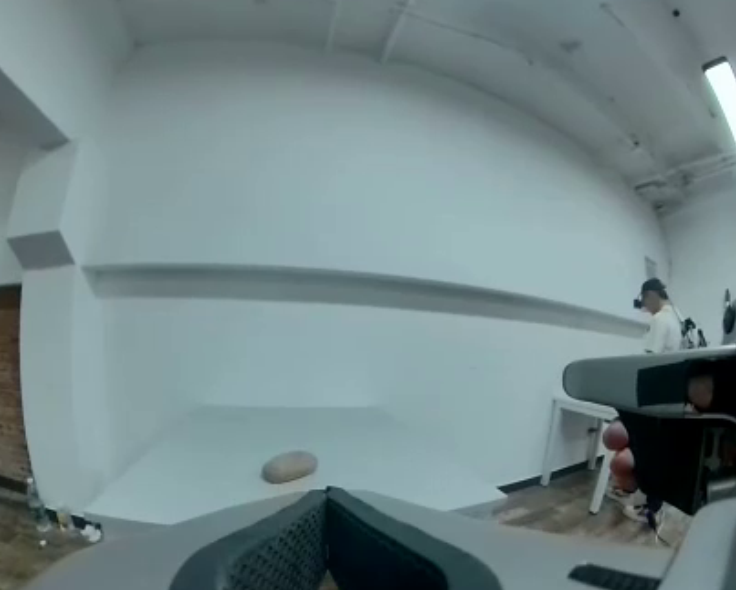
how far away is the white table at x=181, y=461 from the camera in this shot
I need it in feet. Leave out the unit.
1.9
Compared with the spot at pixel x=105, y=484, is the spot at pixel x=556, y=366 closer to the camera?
no
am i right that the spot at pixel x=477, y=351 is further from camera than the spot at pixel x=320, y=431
yes
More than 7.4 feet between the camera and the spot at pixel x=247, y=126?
no
